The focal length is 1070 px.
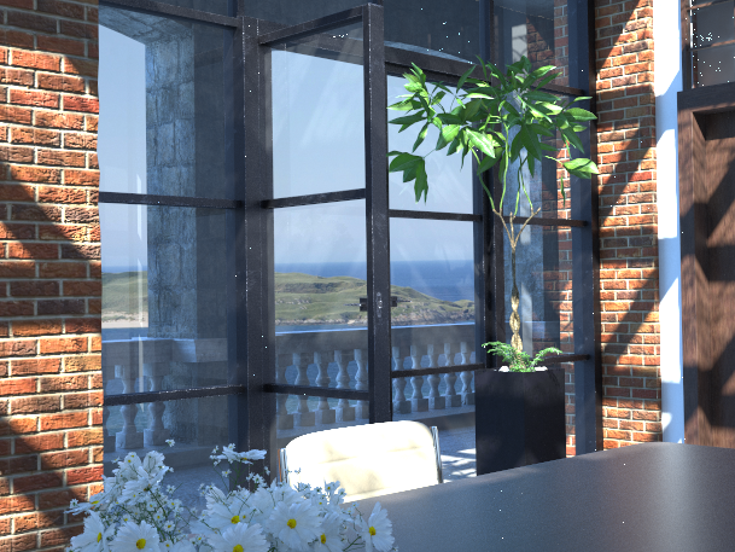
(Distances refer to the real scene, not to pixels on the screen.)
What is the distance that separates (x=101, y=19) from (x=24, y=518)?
203cm

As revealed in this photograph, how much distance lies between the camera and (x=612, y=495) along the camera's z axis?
2406 mm

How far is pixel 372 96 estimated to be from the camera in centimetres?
435

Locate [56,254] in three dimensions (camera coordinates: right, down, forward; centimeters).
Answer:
(-108, -8, 382)

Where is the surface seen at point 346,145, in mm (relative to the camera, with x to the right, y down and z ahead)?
(-84, -548, 4513)

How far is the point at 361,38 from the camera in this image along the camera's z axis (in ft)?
14.6

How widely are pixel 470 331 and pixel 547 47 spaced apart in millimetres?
1853

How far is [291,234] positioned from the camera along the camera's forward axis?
4.79 meters

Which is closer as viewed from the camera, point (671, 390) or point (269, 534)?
point (269, 534)

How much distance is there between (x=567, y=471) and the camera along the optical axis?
9.00 feet

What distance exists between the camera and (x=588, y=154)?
260 inches

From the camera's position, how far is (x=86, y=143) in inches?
154

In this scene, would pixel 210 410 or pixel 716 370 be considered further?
pixel 716 370

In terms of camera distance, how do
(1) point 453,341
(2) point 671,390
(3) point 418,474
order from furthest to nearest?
1. (2) point 671,390
2. (1) point 453,341
3. (3) point 418,474

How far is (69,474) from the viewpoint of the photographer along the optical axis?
151 inches

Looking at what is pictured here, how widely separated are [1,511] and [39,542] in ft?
0.59

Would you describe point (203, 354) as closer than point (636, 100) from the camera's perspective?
Yes

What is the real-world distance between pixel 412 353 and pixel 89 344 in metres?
2.13

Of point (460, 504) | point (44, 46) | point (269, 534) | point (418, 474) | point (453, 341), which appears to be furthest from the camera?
point (453, 341)

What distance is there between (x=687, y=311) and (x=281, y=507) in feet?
17.8

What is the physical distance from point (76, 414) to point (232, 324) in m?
1.14

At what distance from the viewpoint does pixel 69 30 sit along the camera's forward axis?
388 centimetres

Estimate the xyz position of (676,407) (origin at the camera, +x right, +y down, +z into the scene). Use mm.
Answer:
(1845, 787, 6281)
